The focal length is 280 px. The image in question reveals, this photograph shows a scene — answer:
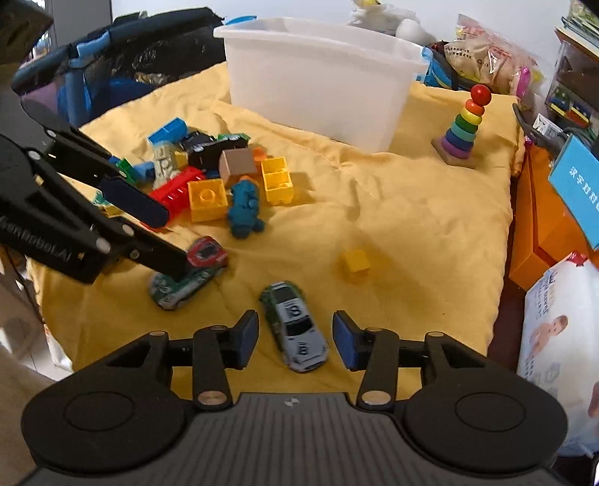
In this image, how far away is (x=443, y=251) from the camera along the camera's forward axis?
229 millimetres

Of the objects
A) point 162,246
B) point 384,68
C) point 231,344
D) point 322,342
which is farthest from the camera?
point 384,68

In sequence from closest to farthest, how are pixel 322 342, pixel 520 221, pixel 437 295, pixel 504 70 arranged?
pixel 322 342, pixel 437 295, pixel 520 221, pixel 504 70

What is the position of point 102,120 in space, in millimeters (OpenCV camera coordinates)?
(-324, -218, 341)

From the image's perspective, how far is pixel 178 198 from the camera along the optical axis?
0.218 meters

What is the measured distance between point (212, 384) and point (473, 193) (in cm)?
34.0

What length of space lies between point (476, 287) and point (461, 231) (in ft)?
0.214

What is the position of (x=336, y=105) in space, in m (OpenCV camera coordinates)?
(0.046, -0.170, 0.292)

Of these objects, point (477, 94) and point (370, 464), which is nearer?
point (370, 464)

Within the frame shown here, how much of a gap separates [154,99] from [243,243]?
1.211 feet

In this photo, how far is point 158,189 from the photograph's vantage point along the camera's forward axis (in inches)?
8.52

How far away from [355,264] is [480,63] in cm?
54.9

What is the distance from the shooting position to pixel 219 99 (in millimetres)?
371

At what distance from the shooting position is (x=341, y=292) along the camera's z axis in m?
0.197

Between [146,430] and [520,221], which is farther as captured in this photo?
[520,221]

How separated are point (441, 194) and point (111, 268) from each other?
1.089 feet

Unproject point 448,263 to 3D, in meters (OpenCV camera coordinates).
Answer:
(0.134, 0.010, 0.222)

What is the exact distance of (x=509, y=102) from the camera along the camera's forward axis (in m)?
0.328

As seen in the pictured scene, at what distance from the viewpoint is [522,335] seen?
0.188 meters

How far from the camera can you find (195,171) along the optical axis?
23.6 cm

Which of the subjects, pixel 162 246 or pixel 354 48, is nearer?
pixel 162 246

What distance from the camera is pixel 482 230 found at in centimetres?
24.5

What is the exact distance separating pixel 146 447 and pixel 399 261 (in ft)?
0.709
